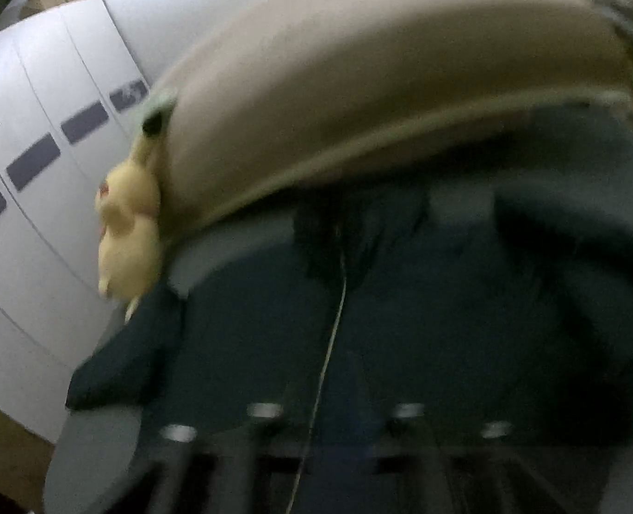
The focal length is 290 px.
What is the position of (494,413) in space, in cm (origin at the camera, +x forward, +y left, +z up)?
(14.7, -12.0, -10.4)

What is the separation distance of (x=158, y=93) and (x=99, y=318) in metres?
1.060

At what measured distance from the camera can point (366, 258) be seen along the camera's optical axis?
0.300 metres

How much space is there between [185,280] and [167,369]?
18.6 centimetres

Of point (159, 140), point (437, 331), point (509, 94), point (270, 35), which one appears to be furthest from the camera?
point (159, 140)

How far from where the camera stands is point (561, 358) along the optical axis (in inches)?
5.58

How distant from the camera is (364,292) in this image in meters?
0.278

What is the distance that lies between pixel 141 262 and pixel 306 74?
42.9cm

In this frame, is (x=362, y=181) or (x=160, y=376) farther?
(x=362, y=181)

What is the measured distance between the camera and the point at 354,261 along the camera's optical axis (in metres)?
0.306

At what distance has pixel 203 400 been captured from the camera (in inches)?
10.27

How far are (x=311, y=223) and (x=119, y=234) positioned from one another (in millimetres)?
367

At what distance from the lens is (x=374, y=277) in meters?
0.284

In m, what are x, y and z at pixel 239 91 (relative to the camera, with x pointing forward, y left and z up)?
(0.406, 0.127, 0.272)

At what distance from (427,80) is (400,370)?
349mm

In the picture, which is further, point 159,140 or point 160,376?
point 159,140

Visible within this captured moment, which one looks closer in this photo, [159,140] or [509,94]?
[509,94]

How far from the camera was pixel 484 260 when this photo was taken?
23.5 cm

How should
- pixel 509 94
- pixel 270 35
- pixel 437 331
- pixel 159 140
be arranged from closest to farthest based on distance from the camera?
1. pixel 437 331
2. pixel 509 94
3. pixel 270 35
4. pixel 159 140

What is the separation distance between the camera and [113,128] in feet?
3.757

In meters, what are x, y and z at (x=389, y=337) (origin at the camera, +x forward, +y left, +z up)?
(0.230, -0.061, -0.068)

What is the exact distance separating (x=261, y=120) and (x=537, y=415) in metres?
0.487

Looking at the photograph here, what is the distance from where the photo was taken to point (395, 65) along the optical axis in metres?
0.312
